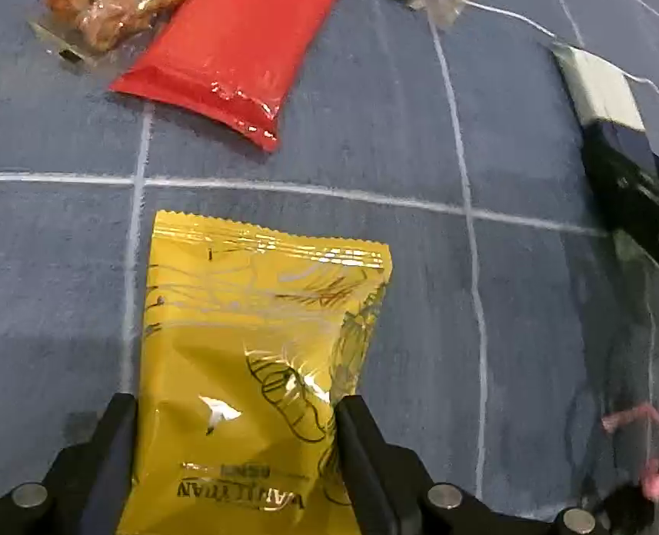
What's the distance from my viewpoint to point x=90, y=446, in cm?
About 8.1 centimetres.
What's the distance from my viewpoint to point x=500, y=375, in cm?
About 15.5 centimetres.
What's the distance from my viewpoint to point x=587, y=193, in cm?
About 19.6 centimetres.
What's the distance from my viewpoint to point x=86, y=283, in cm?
About 12.2 centimetres.
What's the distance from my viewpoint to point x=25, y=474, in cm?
About 10.2 centimetres.
